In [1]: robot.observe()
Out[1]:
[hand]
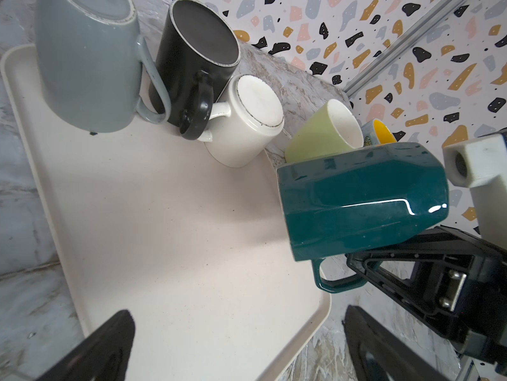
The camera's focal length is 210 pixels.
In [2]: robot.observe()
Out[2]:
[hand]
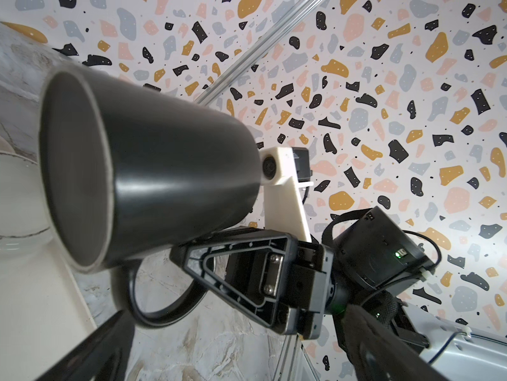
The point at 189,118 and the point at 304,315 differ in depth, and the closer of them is the point at 189,118.
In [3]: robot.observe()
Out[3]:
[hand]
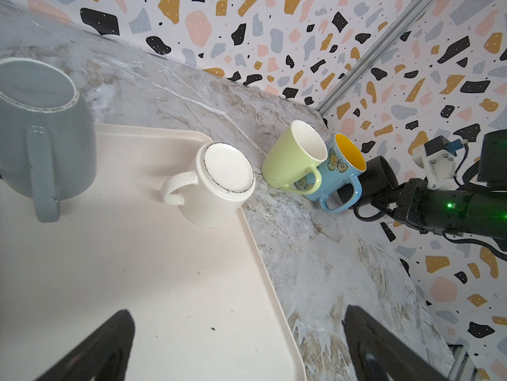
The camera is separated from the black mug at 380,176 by 430 mm.
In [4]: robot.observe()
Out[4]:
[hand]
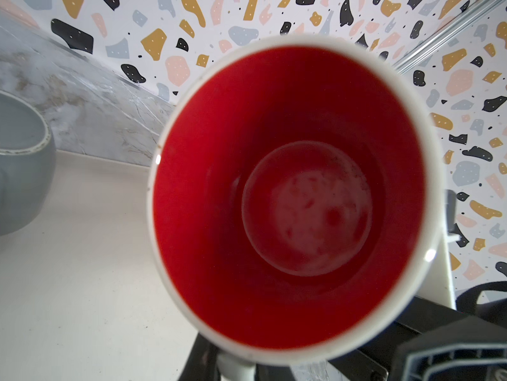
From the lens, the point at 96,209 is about 250 mm away.
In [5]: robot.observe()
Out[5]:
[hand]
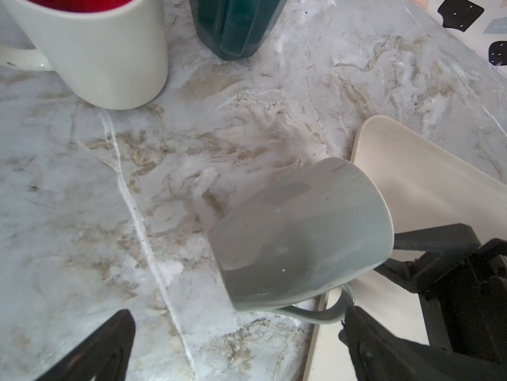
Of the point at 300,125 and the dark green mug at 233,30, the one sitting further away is the point at 300,125.
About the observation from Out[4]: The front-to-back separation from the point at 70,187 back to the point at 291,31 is 238 mm.
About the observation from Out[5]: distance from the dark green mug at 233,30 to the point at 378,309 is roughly 248 mm
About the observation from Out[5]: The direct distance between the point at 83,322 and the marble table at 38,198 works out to 89 mm.
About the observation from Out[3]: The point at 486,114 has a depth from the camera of 515 mm.
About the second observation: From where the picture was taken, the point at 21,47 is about 309 mm away.
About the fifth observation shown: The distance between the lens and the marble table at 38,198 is 144 mm.
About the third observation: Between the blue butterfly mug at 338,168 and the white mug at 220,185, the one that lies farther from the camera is the blue butterfly mug.
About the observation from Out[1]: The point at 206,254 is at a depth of 228 mm.
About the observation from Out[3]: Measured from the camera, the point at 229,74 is 546 mm away.
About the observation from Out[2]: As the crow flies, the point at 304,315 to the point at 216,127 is 133 mm.
